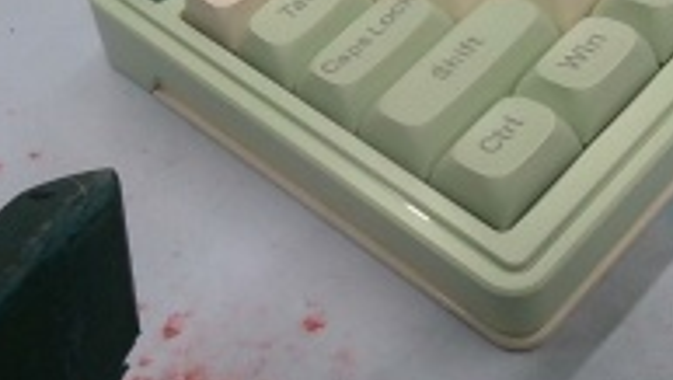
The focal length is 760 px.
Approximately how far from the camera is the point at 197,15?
175 millimetres

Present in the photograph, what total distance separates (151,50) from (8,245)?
0.109 meters

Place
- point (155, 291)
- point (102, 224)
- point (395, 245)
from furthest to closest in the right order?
point (155, 291), point (395, 245), point (102, 224)

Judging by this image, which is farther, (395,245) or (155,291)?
(155,291)

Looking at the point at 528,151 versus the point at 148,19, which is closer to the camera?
the point at 528,151

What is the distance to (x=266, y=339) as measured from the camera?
156 mm

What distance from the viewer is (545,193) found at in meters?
0.135

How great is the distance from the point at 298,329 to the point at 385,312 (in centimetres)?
1.9

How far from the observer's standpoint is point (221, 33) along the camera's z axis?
17.1cm

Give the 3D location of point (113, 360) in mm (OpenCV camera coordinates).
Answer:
(-27, 21, 93)

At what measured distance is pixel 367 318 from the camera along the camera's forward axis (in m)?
0.152

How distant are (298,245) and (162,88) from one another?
62mm

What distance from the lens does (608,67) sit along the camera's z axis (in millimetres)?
136

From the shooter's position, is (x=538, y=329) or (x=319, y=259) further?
(x=319, y=259)

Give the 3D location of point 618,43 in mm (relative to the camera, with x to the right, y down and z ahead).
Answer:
(51, -26, 138)

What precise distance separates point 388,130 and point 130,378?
75mm

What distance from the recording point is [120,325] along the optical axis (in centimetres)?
9.6

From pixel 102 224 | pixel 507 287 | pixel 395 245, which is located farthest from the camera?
pixel 395 245

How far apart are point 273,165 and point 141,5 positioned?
0.166ft

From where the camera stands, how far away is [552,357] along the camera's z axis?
137 mm

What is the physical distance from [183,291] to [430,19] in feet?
0.258

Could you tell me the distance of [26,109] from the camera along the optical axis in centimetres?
22.2

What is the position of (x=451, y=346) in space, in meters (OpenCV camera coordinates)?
(0.022, 0.030, 0.143)
